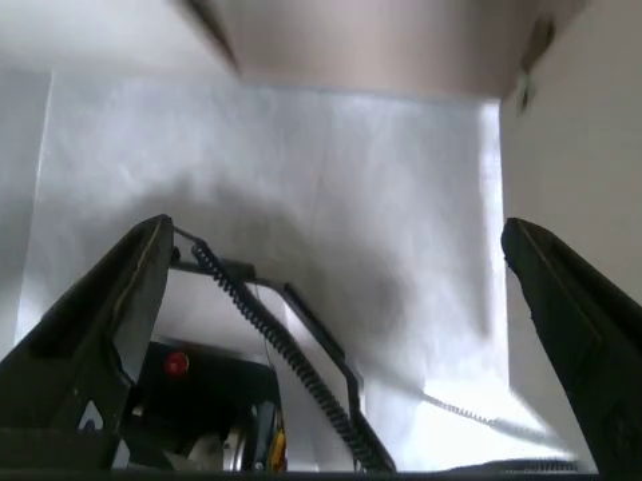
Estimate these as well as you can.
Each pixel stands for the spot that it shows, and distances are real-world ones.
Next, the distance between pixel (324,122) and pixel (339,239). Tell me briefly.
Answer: Between pixel (324,122) and pixel (339,239), the distance is 19.9 cm.
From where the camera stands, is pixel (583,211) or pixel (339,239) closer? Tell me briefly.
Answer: Depth-wise, of pixel (583,211) and pixel (339,239), the nearer is pixel (583,211).
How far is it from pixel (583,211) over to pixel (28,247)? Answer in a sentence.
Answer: In the real scene, pixel (583,211) and pixel (28,247) are separated by 89.5 cm, point to point.
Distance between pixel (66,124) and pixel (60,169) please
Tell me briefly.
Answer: From pixel (66,124) to pixel (60,169) it is 8.3 cm.
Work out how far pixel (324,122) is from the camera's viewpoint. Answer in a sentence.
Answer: Seen from the camera, pixel (324,122) lies at a depth of 73.8 cm.
